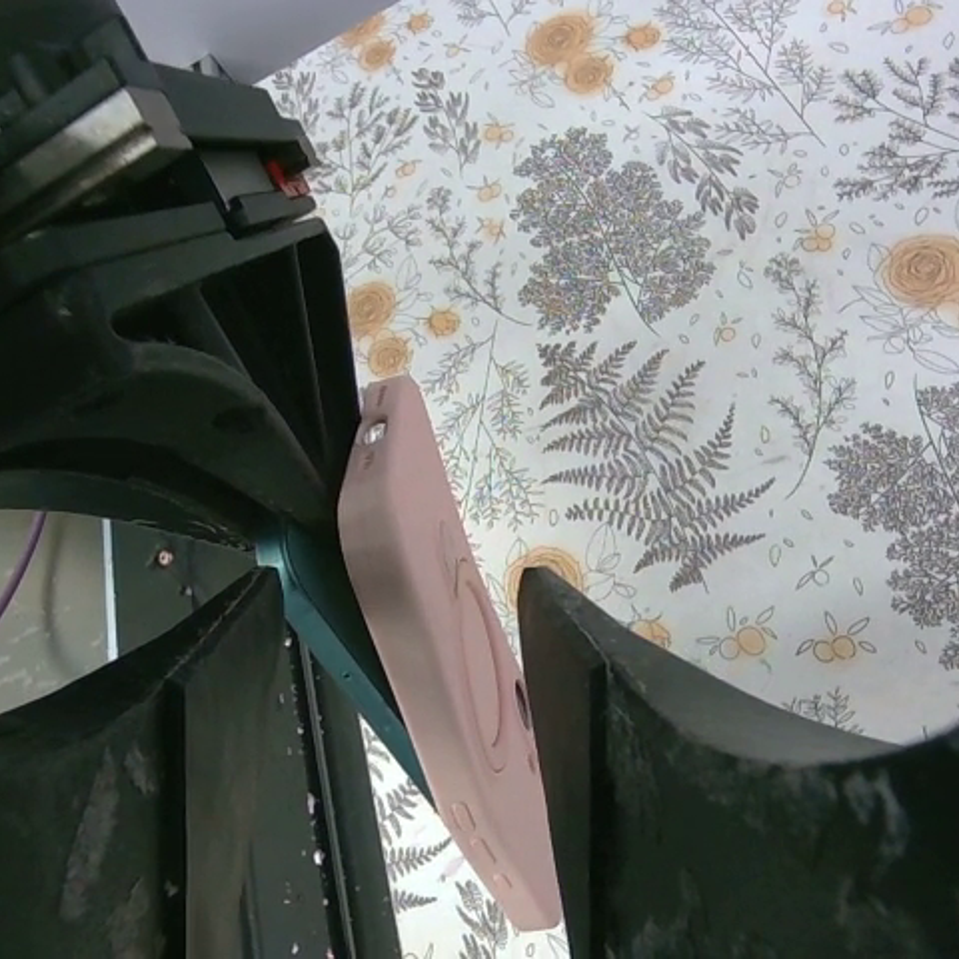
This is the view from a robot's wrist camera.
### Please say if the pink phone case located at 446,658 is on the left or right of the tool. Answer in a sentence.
For alignment with the pink phone case located at 446,658, the direction of travel is right.

